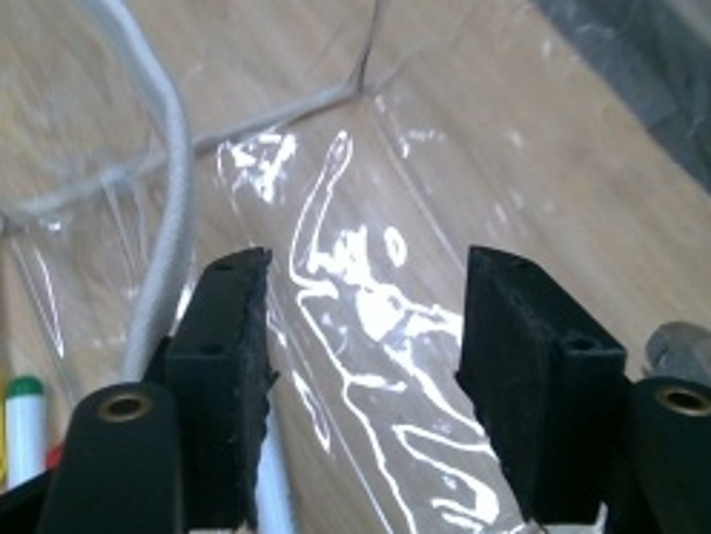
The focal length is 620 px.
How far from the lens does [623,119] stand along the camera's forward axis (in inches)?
14.91

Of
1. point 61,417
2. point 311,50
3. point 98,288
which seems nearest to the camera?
point 61,417

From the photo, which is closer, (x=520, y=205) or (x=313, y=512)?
(x=313, y=512)

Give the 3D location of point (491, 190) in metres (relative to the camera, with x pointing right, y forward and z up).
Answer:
(0.073, 0.341, 0.041)

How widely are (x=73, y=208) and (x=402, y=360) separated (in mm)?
172

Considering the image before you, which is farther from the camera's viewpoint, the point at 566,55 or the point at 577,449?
the point at 566,55

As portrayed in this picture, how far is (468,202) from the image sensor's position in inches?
13.19

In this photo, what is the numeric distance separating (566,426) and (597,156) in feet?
1.057

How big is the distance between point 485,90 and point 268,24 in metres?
0.132

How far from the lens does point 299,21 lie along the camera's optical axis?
35.8 centimetres

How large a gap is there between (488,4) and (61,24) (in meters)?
0.255

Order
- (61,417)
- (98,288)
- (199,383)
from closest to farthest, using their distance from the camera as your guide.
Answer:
1. (199,383)
2. (61,417)
3. (98,288)

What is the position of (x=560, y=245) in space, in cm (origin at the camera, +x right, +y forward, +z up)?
(10.8, 33.7, 1.2)

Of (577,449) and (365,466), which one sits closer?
(577,449)

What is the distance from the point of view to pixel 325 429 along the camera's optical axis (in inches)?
10.87

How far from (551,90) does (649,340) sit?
15.4cm

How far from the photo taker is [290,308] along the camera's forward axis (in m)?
0.293

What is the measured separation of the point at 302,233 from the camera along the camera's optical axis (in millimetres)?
308

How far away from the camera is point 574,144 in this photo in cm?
36.4

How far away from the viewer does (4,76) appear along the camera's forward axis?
308 mm

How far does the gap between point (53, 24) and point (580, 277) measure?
0.313 meters

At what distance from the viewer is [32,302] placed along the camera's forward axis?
270mm

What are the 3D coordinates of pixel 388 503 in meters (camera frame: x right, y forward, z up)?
(0.014, 0.270, -0.102)
